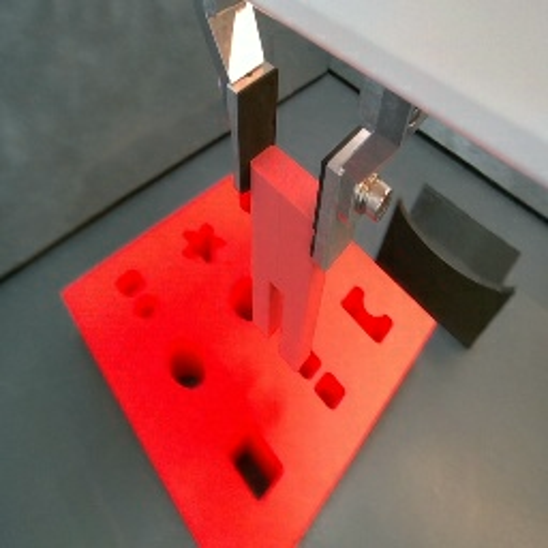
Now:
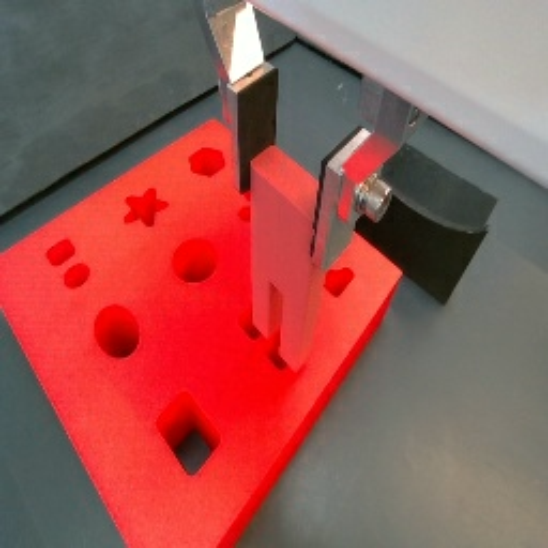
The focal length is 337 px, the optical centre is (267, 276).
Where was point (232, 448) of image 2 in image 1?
[291, 477]
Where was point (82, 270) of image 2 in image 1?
[150, 301]
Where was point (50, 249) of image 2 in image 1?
[119, 278]
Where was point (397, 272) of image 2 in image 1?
[430, 322]
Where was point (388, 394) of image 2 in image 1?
[417, 431]
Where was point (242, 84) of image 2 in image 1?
moved
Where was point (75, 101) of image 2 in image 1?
[131, 129]
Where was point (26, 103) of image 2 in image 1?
[89, 132]
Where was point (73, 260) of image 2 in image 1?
[142, 290]
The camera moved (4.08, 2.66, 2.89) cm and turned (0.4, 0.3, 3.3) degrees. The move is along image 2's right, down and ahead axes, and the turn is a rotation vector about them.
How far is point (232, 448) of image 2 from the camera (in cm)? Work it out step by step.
In image 1: (291, 477)
Lens distortion: small, but non-square pixels can throw off triangulation
Depth by eye ≈ 19.2 cm
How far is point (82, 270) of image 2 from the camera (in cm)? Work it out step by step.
In image 1: (150, 301)
Lens distortion: small
Corrected for the turn = (150, 301) rotated by (-0.4, -0.3, -3.3) degrees = (150, 310)
Disparity in x = 150 - 82 = 68 px
Pixels from centre = 150 - 267 = -117 px
Depth = (focal length × move right - pixels from centre × move ahead) / disparity = (337 × 4.08 - (-117) × 2.89) / 68 = (1374.96 - (-338.13)) / 68 = 1713.09 / 68 = 25.2 cm
